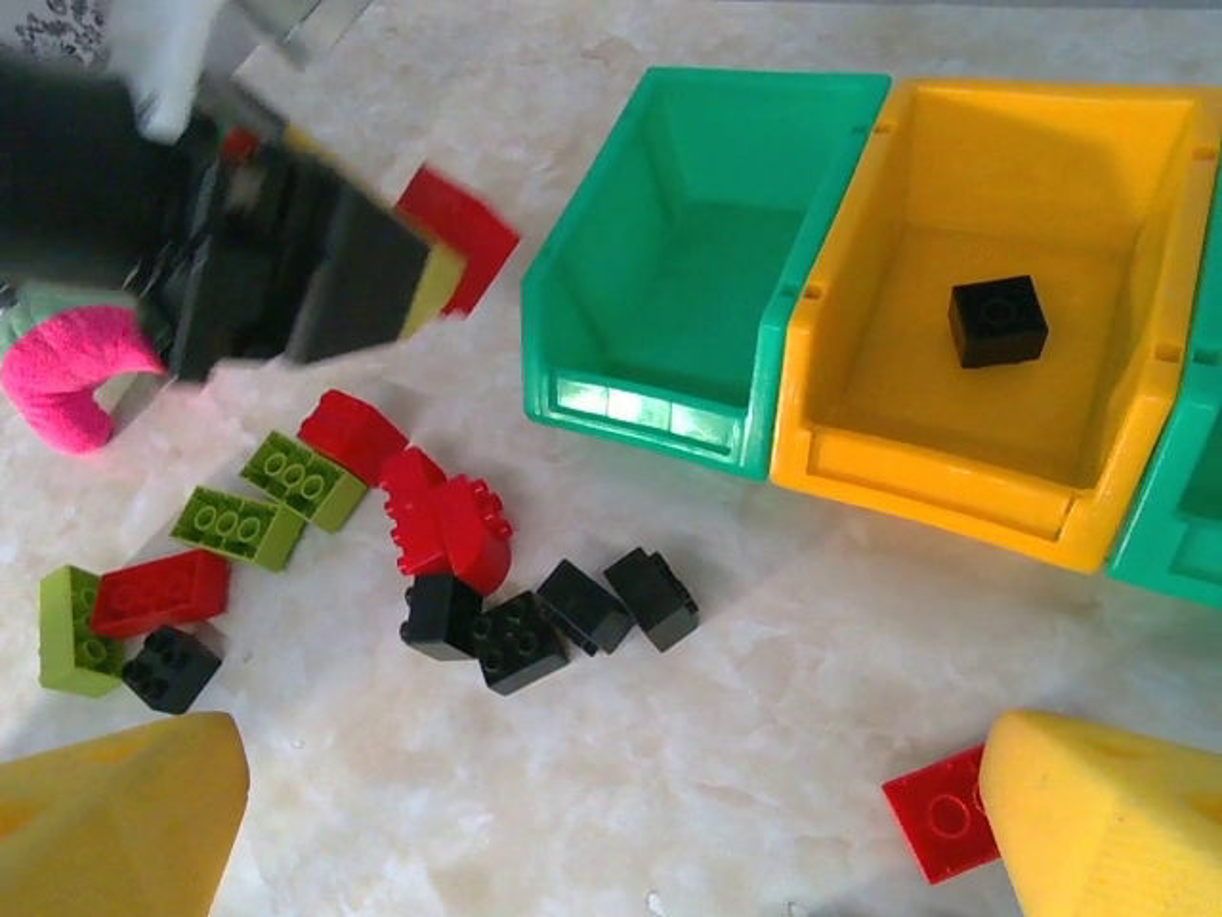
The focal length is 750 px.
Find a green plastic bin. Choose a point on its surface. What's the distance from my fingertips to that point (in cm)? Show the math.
Where the fingertips would meet: at (616, 750), depth ≈ 9.3 cm
Green plastic bin: at (663, 281), depth ≈ 40.8 cm
Forward = object depth − fingertip depth = 40.8 − 9.3 = 31.5 cm
Right of the fingertips ≈ 2.8 cm
Down from the fingertips ≈ -13.5 cm
Straight-line distance = √(forward² + right² + down²) = √(31.5² + 2.8² + (-13.5)²) = 34.4 cm
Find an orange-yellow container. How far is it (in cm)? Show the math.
Position in the image: (1072, 186)
Edges: (934, 525), (1061, 84)
Size in pixels = √((1061 − 934)² + (525 − 84)²) = 459 px
Physical size ≈ 18.3 cm
Depth = focal length × physical size ÷ size in pixels = 750 × 18.3 ÷ 459 = 29.9 cm
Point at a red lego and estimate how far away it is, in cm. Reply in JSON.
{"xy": [936, 801], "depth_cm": 24.9}
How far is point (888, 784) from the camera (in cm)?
25.3
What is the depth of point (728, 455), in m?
0.312
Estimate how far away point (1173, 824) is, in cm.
6.5
